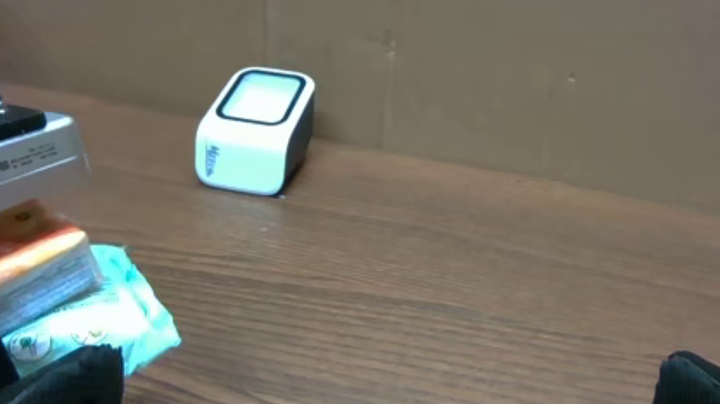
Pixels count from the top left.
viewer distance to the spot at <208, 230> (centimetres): 47.6
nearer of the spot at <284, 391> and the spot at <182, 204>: spot at <284, 391>
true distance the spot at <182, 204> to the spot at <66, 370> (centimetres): 44.1
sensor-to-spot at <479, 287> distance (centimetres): 42.8
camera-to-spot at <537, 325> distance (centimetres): 39.3
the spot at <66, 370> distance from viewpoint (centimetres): 8.6
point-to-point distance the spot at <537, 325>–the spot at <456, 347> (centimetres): 6.7
